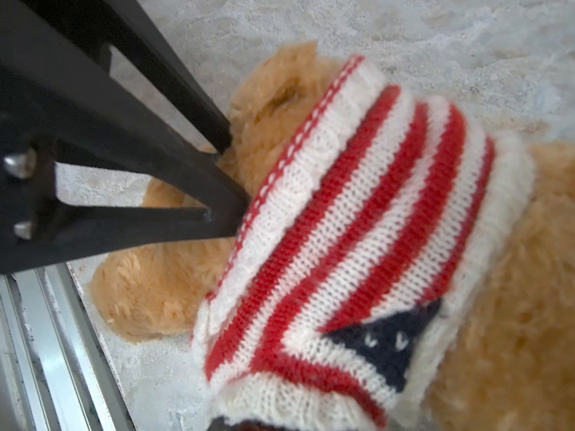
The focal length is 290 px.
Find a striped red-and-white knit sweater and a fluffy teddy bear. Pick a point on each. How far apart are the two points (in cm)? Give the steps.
Striped red-and-white knit sweater: at (392, 198), depth ≈ 7.8 cm
Fluffy teddy bear: at (566, 396), depth ≈ 7.2 cm
Gap across the image ≈ 6.2 cm
Depth gap = 7.8 - 7.2 = 0.6 cm
Straight-line distance = √(gap across the image² + depth gap²) = √(6.2² + 0.6²) = 6.2 cm
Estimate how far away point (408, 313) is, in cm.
7.5
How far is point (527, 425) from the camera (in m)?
0.075
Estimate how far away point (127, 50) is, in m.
0.090
